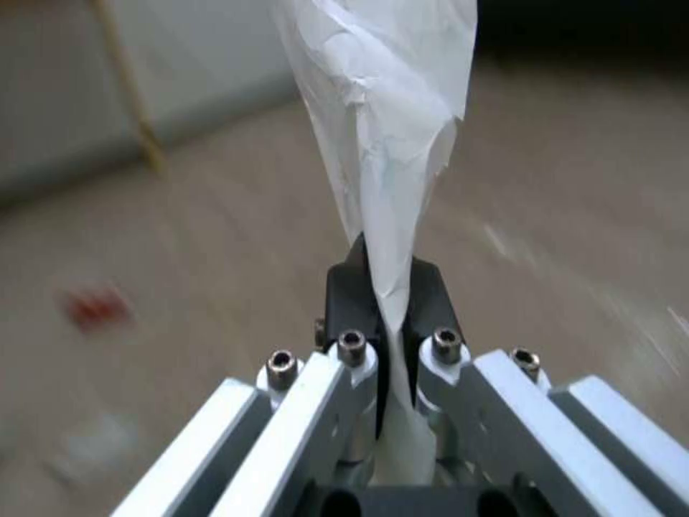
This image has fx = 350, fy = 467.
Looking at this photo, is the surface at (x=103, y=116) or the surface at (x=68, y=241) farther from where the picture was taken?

the surface at (x=103, y=116)

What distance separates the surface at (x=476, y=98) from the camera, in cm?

about 152 centimeters

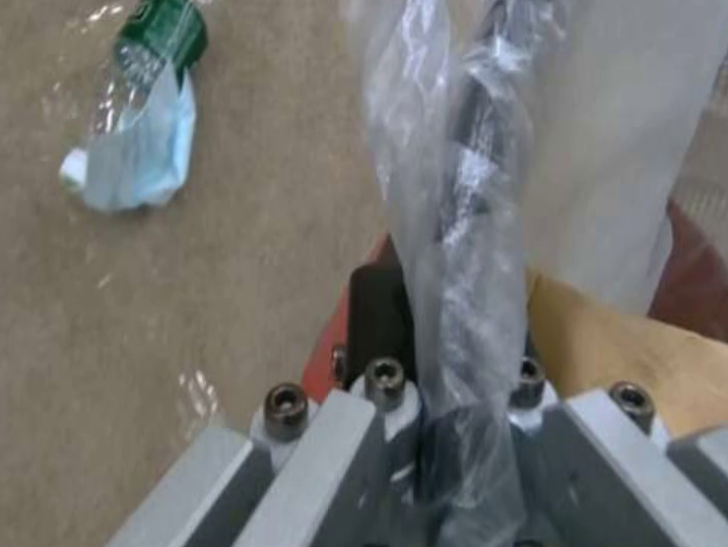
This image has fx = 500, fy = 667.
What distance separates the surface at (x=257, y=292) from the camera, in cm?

about 43 centimeters

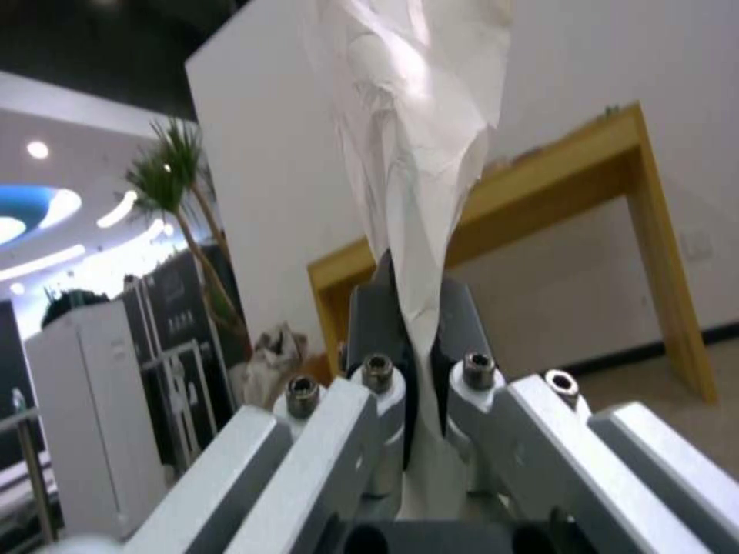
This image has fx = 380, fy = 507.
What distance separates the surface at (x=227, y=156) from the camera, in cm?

about 257 centimeters

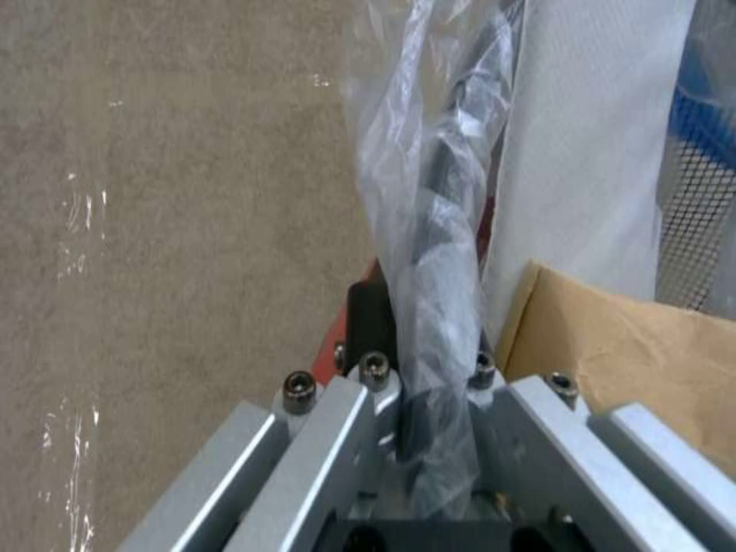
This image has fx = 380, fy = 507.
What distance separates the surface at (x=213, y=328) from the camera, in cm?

about 40 centimeters

